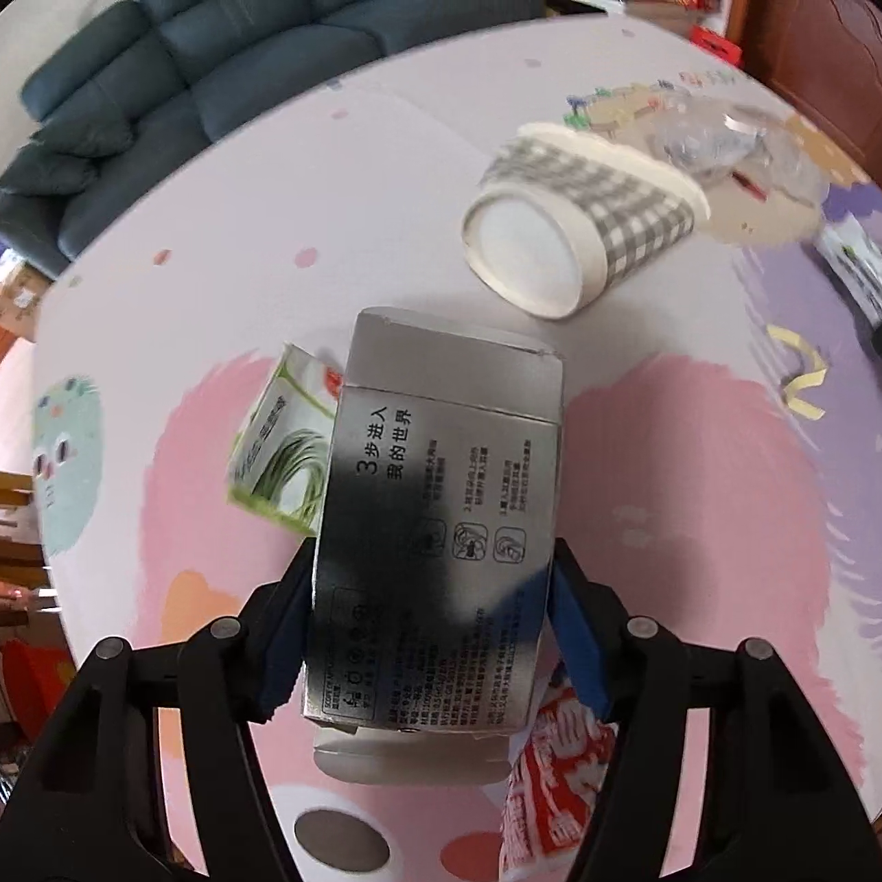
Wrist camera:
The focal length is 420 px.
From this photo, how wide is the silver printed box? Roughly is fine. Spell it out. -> Two inches
